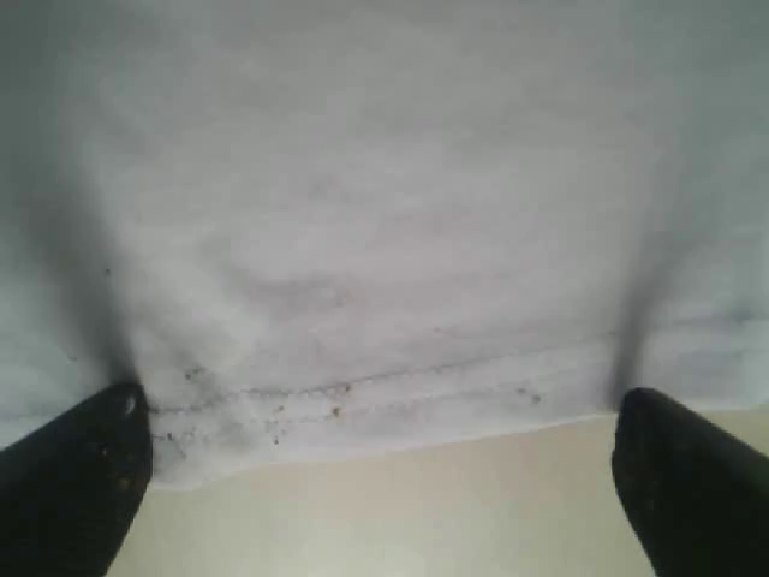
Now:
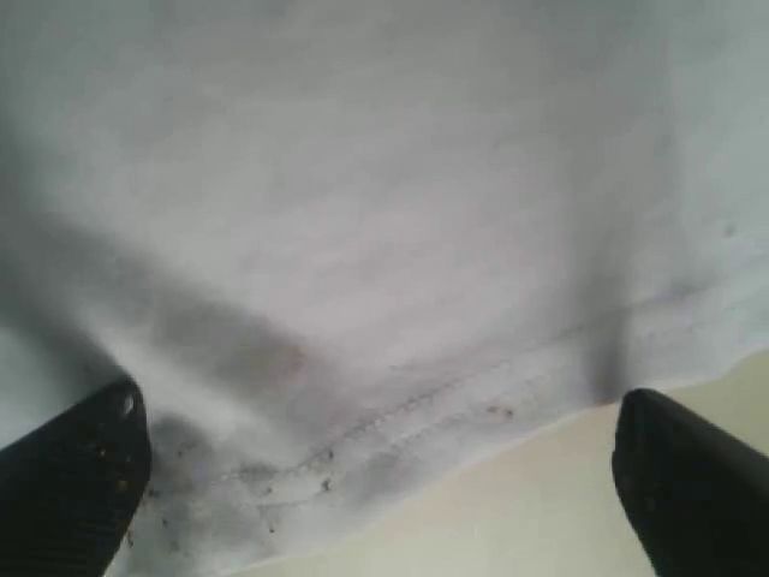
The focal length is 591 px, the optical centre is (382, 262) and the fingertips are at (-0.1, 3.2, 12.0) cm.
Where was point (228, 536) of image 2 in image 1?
[235, 445]
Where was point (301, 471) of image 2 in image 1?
[315, 395]
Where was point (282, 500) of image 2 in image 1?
[292, 417]
